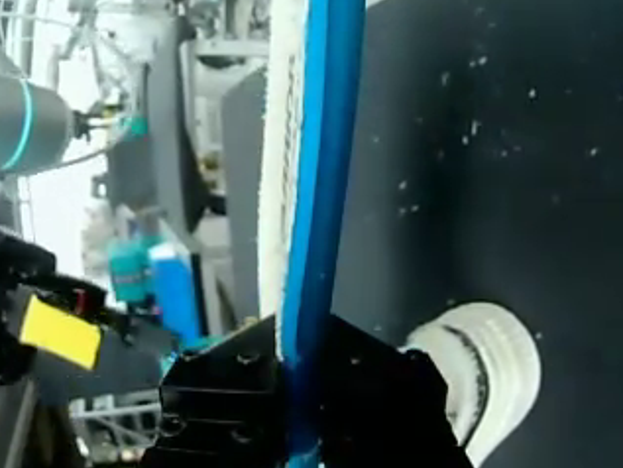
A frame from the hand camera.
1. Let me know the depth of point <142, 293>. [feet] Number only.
6.3
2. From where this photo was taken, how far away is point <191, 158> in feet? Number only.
4.1
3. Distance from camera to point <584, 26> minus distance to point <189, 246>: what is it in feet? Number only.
-4.1
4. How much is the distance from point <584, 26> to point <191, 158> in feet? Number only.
4.0
